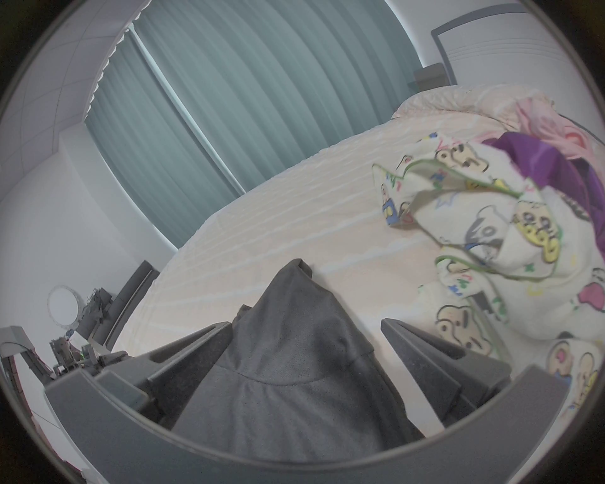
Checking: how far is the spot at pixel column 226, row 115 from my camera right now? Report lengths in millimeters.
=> 1010 millimeters.
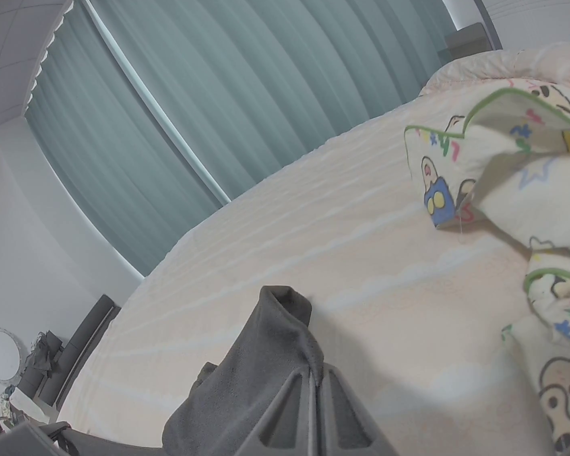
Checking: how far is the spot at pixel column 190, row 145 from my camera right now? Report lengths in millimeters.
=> 1341 millimeters.
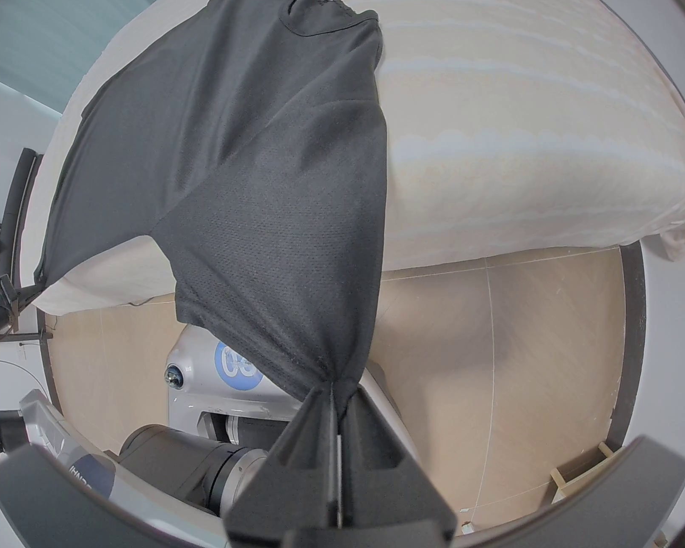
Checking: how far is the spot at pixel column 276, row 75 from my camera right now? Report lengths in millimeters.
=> 131 millimeters.
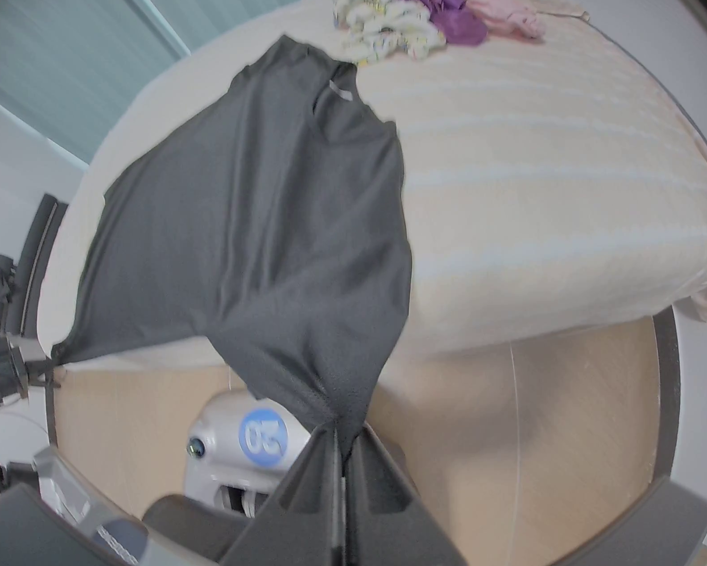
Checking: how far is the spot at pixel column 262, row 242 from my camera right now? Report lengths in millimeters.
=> 200 millimeters.
